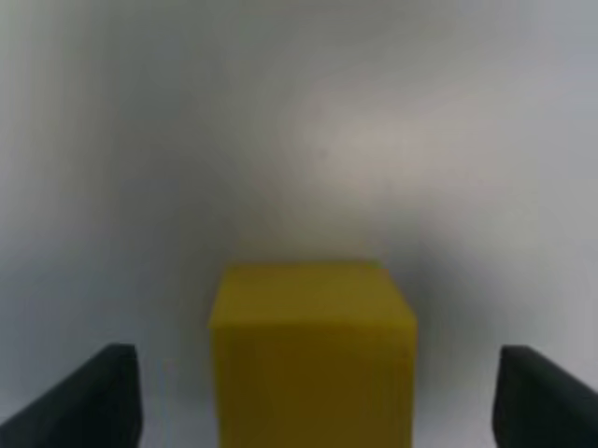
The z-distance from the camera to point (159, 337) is 15 cm.
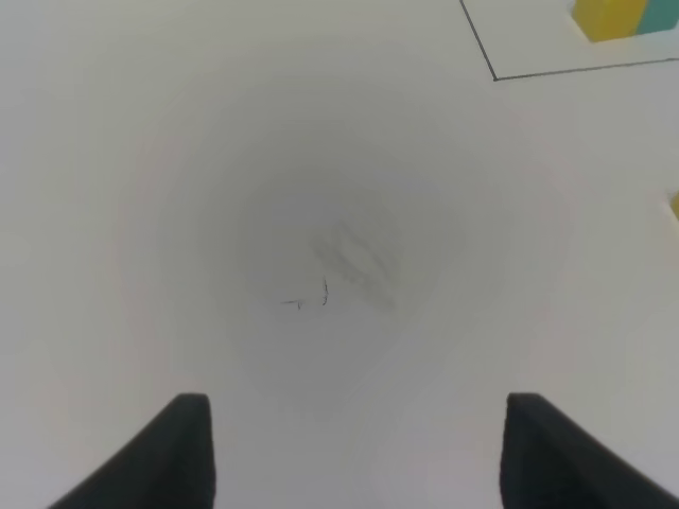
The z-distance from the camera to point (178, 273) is 37 cm.
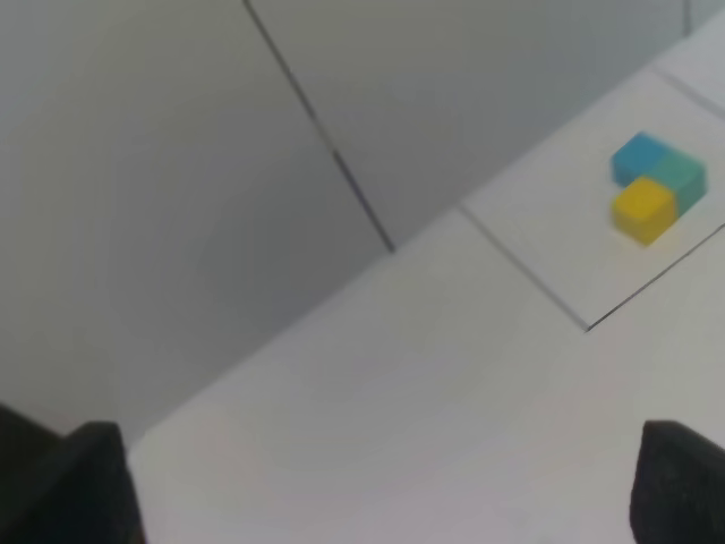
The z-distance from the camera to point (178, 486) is 71 cm.
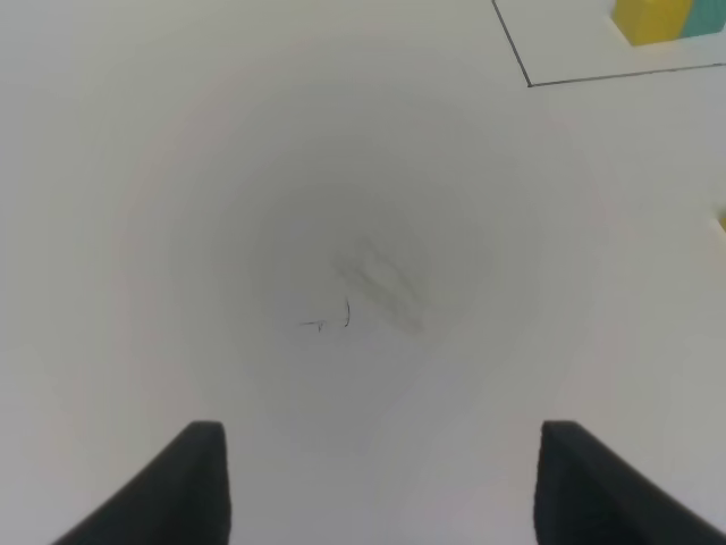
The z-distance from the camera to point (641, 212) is 39 cm.
